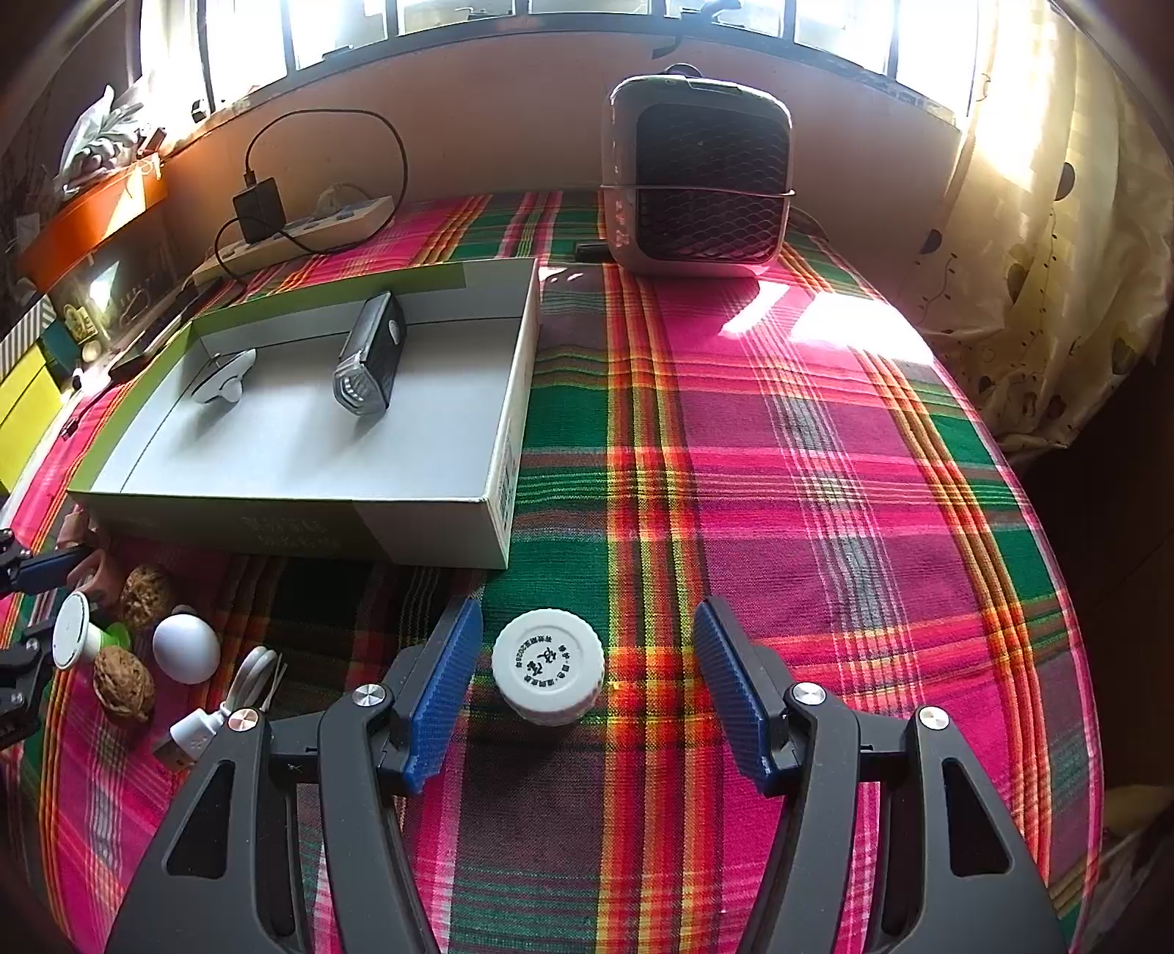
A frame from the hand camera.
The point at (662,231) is 1.4 inches above the table.
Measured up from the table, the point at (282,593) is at 0.0 inches.
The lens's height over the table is 4.8 inches.
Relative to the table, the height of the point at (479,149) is 2.2 inches.
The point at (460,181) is 0.8 inches above the table.
